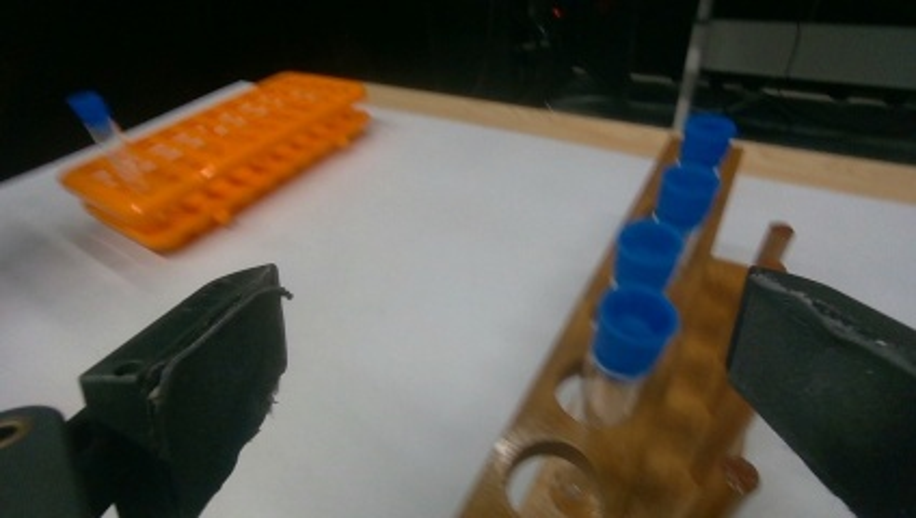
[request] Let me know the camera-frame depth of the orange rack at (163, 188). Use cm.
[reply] Its depth is about 33.7 centimeters.
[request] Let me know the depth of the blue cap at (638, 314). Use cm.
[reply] Its depth is about 10.4 centimeters.
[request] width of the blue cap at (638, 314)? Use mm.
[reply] Around 14 millimeters, I'd say.
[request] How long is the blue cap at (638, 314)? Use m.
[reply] I make the blue cap at (638, 314) about 0.020 meters.
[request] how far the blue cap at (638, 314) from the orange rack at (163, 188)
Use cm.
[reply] roughly 34.9 centimeters
